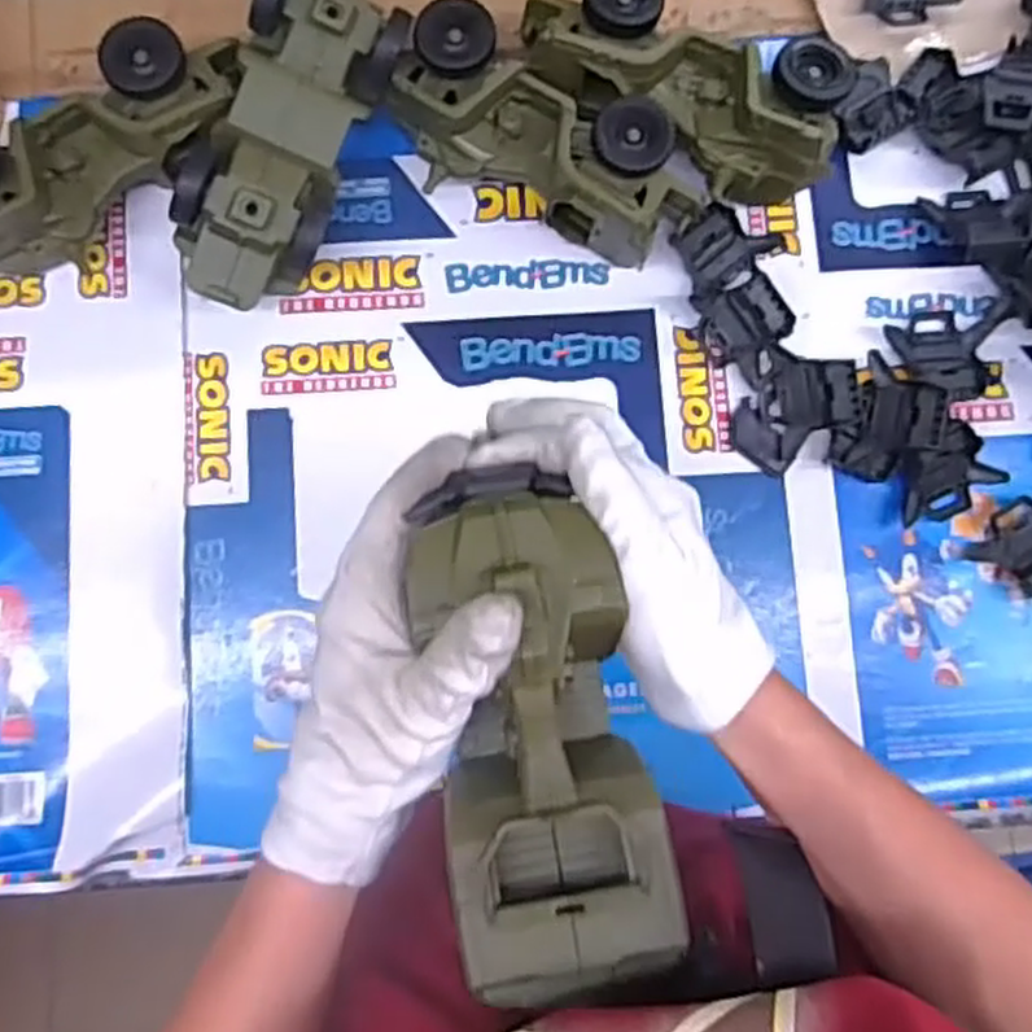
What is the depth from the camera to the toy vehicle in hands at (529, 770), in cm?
37.1
